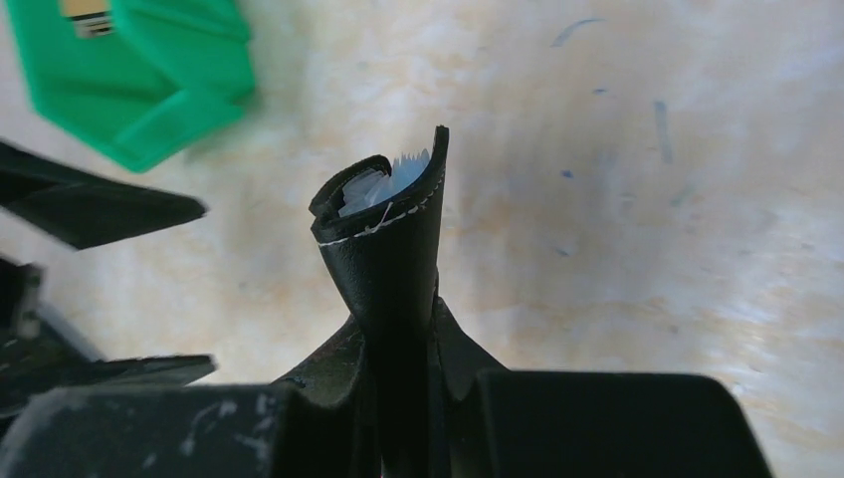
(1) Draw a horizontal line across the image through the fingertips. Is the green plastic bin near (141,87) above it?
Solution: yes
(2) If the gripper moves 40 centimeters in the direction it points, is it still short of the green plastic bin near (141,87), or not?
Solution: no
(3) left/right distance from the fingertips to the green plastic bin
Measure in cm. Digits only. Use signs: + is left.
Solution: 19.8
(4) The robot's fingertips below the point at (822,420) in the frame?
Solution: no
